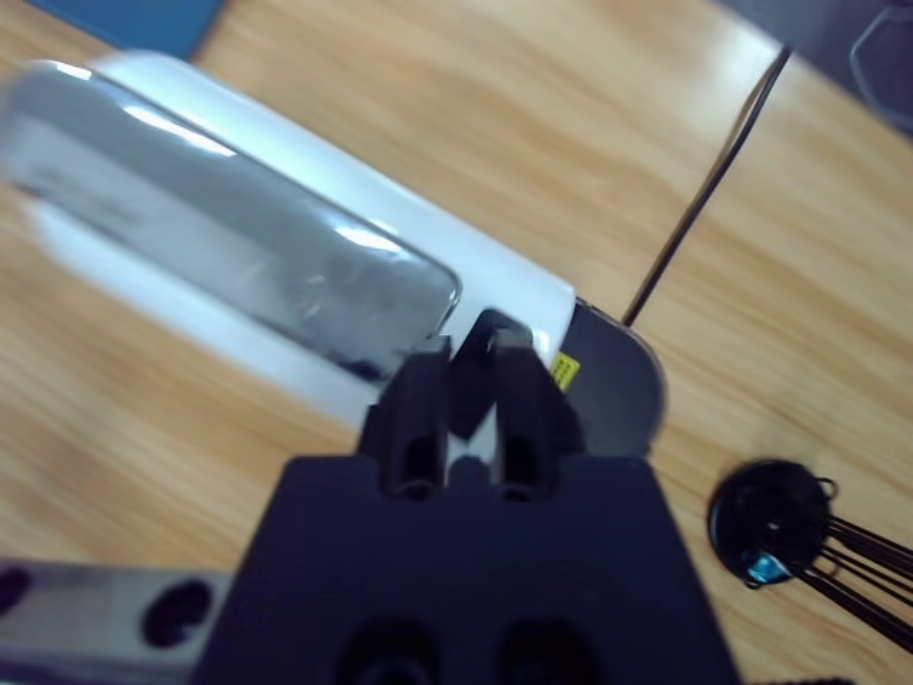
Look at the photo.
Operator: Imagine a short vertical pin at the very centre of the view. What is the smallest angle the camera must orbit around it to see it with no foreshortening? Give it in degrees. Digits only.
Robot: 89
